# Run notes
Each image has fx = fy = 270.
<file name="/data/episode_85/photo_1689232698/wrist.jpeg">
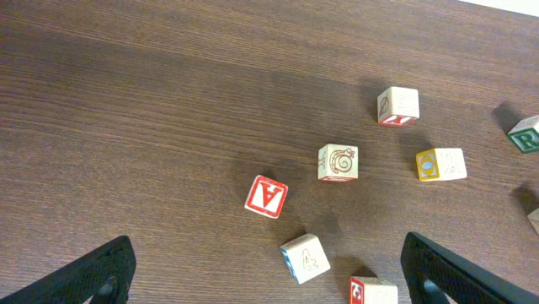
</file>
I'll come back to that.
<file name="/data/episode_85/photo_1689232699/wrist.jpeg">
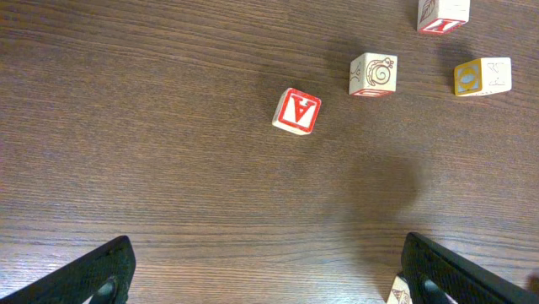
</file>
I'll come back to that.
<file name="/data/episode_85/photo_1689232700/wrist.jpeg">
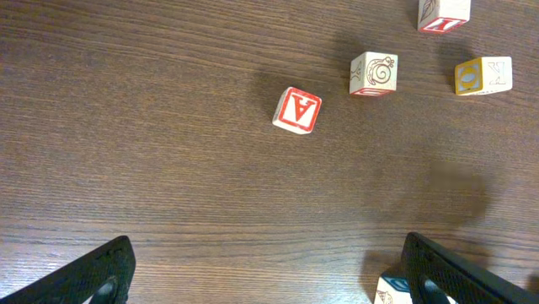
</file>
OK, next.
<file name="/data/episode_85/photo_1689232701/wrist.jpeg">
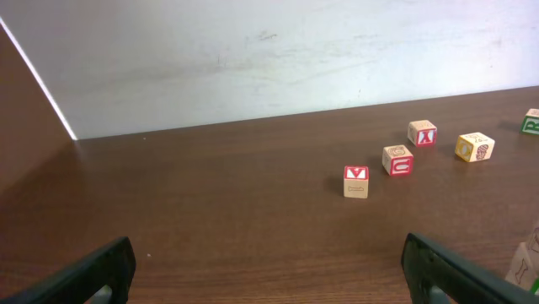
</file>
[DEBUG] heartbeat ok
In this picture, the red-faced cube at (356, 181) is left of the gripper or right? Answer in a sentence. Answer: With the gripper as reference, the red-faced cube at (356, 181) sits to the right.
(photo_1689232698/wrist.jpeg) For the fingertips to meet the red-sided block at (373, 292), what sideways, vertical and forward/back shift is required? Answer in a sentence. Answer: To bring the fingertips to the red-sided block at (373, 292), the gripper must move 0.091 meters right, 0.140 meters down and 0.088 meters forward.
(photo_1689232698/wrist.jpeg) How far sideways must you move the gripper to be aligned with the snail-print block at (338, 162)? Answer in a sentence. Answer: The horizontal offset in the image from the tool tip to the snail-print block at (338, 162) is 0.065 meters right.
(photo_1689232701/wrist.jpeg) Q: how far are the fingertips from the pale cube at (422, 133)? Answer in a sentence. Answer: The pale cube at (422, 133) lies roughly 0.421 meters from the fingertips.
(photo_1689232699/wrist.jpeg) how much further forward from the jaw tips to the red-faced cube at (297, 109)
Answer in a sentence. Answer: Measured along the approach axis, the fingertips are short of the red-faced cube at (297, 109) by 0.145 meters.
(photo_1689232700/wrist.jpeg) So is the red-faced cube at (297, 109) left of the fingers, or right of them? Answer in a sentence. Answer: Relative to the gripper, the red-faced cube at (297, 109) is on the right.
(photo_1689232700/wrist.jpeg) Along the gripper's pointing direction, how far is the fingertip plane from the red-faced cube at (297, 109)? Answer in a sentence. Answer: Along where the gripper points, the separation between its tips and the red-faced cube at (297, 109) is 0.145 meters.
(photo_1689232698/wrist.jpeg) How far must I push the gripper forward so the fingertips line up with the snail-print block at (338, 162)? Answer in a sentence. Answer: The approach depth from the fingertips to the snail-print block at (338, 162) is about 0.156 meters.
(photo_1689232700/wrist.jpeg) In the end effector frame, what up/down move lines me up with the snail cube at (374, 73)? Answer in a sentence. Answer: In the gripper's own frame, the snail cube at (374, 73)'s up/down displacement from the approach line is 0.030 meters up.
